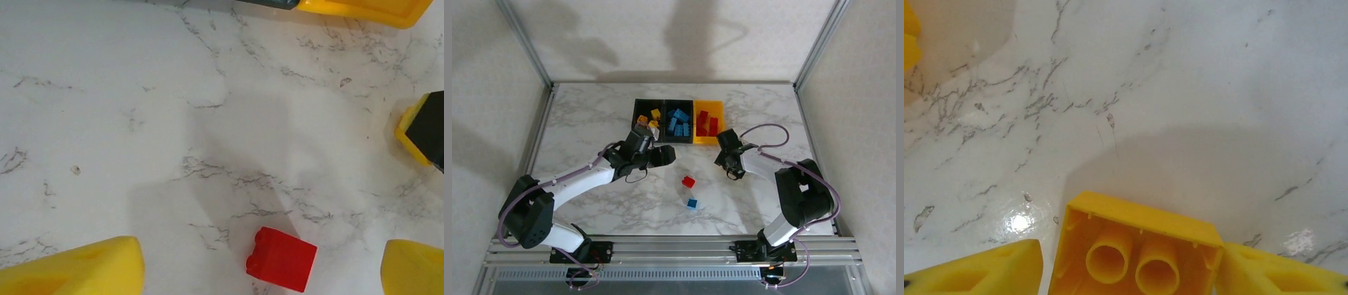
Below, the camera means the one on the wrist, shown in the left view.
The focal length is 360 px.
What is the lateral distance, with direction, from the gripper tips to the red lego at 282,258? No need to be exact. 1 centimetre right
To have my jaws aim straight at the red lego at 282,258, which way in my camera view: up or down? Down
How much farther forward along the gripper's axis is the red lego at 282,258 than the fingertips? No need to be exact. ~9 centimetres
